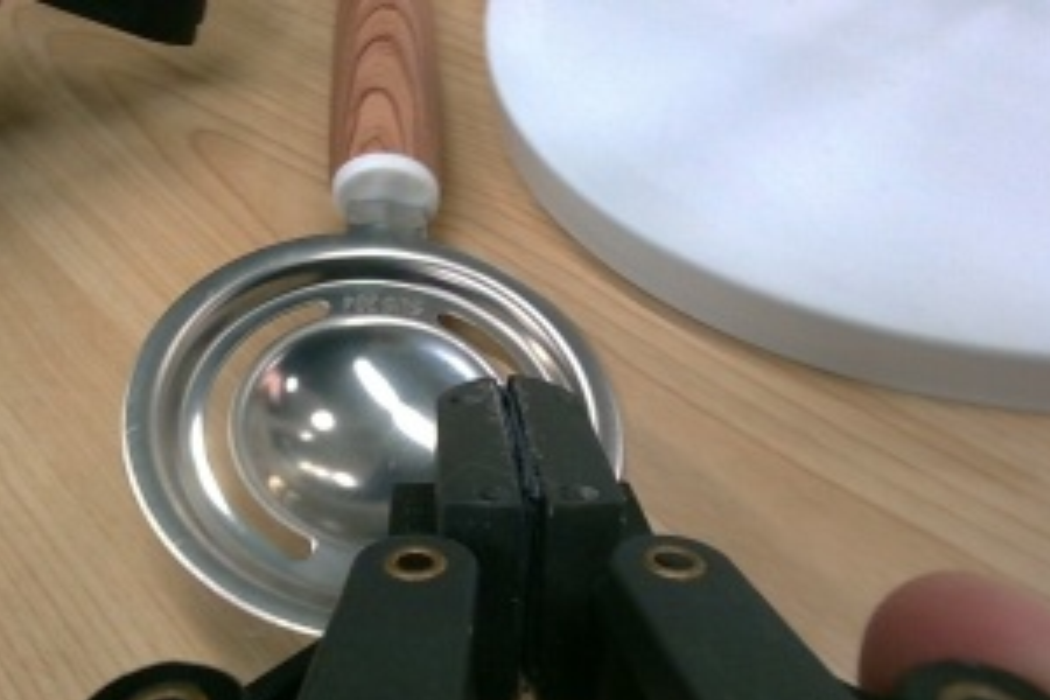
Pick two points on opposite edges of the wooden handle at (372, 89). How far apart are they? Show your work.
Actual size ≈ 2.0 cm
Opposite edges: (334, 89), (435, 89)
Apparent size = 435 − 334 = 101 px
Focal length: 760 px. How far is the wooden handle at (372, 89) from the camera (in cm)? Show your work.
Distance = focal length × actual size / apparent size = 760 × 2.0 / 101 = 15.0 cm
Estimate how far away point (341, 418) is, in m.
0.106
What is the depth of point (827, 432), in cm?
11.5
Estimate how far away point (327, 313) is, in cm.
11.9
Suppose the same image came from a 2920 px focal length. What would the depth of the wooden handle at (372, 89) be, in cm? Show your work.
Distance = focal length × actual size / apparent size = 2920 × 2.0 / 101 = 57.8 cm
